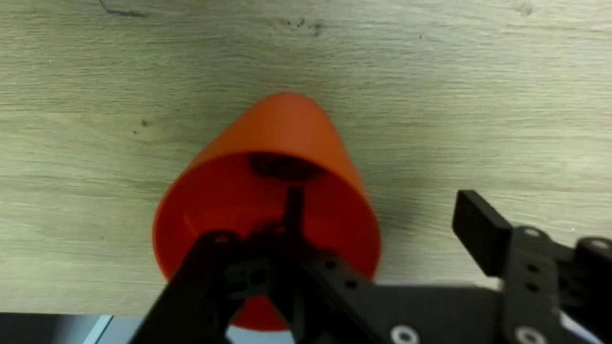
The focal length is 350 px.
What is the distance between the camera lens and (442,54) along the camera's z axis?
219 mm

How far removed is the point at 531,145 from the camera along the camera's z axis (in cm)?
24.5

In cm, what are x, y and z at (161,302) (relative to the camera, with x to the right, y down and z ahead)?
(-3.6, 3.2, 8.6)

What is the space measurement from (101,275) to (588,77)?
0.40 m

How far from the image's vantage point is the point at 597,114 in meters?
0.23

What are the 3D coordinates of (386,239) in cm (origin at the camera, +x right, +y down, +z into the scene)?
(6.4, 5.4, 28.5)

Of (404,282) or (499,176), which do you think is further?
(404,282)

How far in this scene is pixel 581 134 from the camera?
24.1cm

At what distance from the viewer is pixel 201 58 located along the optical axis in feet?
0.73

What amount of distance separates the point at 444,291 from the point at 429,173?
17.5cm

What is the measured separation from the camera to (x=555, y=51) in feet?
0.71

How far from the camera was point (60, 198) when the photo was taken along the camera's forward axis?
27.5cm

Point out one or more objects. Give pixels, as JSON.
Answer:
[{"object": "cup", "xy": [286, 124]}]

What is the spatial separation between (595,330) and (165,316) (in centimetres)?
12.4

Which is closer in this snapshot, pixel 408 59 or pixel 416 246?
pixel 408 59

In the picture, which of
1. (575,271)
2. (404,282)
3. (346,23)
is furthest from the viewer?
(404,282)

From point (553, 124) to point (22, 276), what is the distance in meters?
0.45

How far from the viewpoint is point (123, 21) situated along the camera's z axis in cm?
21.4
